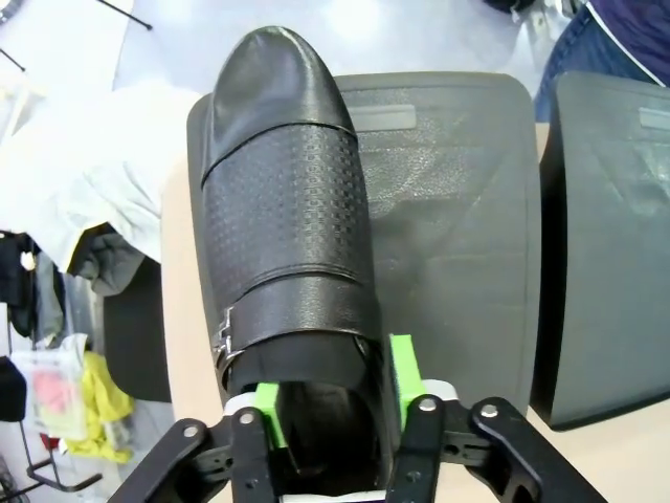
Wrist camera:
How far does the stand located at [450, 232] lie from the point of view of this shot? In cm, please. Roughly is fine. Return JSON.
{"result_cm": 21}
What depth would a depth sensor at the camera report for the point at [195, 49]? In cm, please. Roughly is fine. Return JSON.
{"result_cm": 137}
Compare the depth of the point at [610, 228] and the point at [225, 288]. Which is farther? Return JSON.
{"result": "point at [610, 228]"}
What's the straight distance from the stand located at [450, 232] over to the point at [79, 233]? In cm, please. Roughly is fine. Return JSON.
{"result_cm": 76}
Tell me whether the point at [92, 261] is closer to the camera than the point at [79, 233]. Return JSON.
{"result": false}
Distance of the point at [331, 127] from the lens? In cm, please. Roughly is fine. Return JSON.
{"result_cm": 16}
What distance separates the point at [517, 389] from the camera? In cm, please. Roughly is fine. Return JSON.
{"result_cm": 22}
